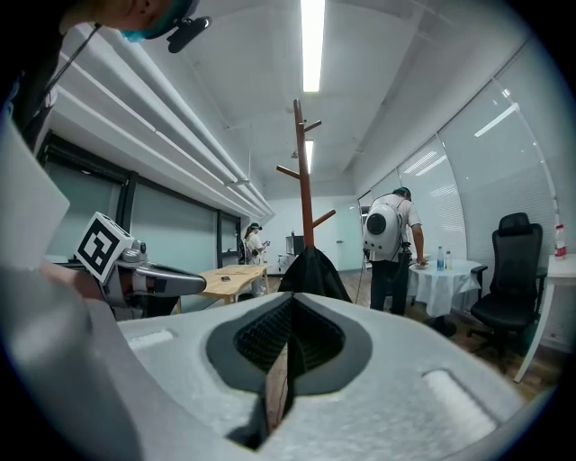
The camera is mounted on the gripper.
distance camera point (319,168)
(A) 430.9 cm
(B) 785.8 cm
(A)
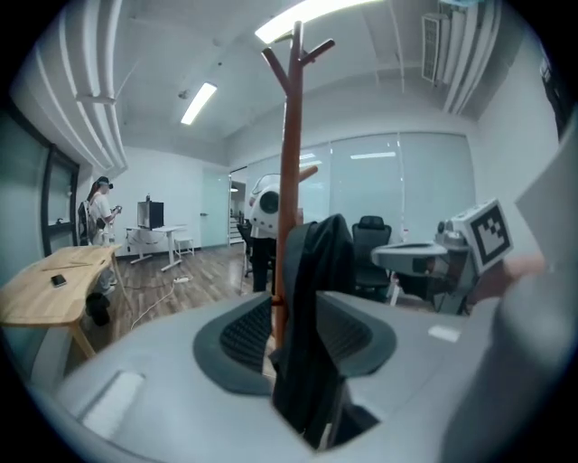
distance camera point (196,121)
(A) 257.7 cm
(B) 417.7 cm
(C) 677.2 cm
(A)
